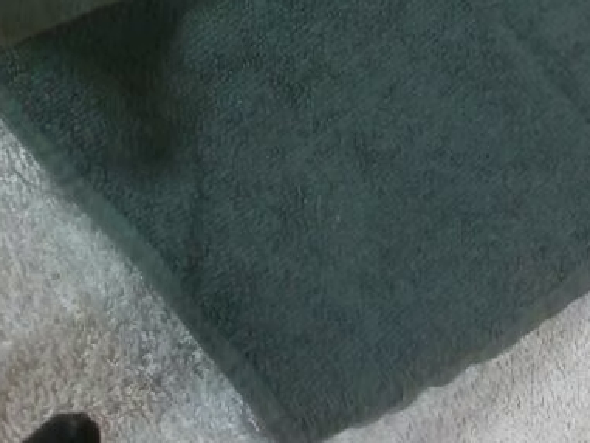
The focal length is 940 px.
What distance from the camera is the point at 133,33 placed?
28.6 cm

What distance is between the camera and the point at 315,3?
29.9cm

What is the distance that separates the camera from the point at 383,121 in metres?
0.302

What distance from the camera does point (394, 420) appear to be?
0.299 metres

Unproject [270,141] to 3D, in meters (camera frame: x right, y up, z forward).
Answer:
(-0.008, 0.025, 0.295)

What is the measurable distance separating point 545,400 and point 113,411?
0.456 feet

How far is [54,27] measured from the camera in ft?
0.921

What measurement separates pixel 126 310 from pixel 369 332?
0.076m

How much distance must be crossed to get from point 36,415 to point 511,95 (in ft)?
0.590

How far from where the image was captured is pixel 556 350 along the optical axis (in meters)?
0.309

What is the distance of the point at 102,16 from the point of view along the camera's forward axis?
0.284 m

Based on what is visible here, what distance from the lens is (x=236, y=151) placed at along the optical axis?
292 millimetres

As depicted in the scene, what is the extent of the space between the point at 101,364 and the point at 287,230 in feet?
0.227

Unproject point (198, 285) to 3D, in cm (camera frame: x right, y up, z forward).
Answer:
(-2.9, -2.0, 29.0)
